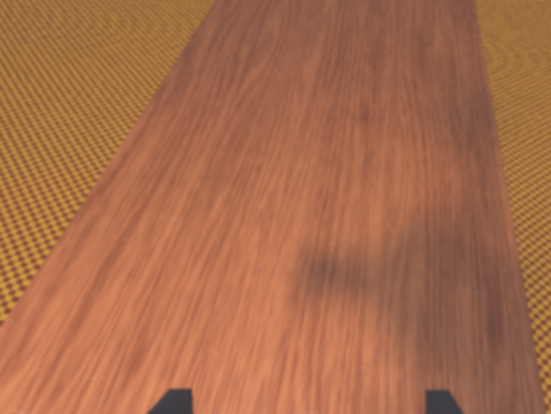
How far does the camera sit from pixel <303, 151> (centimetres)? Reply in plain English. It's 64.5 cm away.
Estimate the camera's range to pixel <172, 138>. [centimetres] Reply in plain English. Close to 66.0 cm.
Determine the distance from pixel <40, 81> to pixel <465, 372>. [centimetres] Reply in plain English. Close to 225.6 cm.
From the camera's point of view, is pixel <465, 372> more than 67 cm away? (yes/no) No
